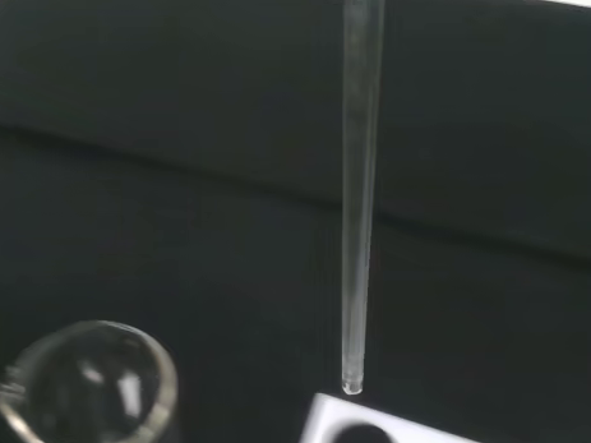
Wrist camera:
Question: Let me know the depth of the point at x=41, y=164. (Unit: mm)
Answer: 576 mm

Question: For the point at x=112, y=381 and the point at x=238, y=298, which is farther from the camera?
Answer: the point at x=238, y=298

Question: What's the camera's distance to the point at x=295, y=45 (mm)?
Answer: 701 mm

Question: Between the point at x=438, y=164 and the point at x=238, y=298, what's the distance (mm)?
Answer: 197 mm

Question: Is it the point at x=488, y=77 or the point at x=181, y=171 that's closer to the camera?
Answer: the point at x=181, y=171

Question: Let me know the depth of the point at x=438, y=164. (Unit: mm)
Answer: 589 mm

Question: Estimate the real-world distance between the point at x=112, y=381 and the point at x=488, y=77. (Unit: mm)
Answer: 439 mm

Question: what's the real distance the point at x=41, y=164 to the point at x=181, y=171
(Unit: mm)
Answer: 105 mm

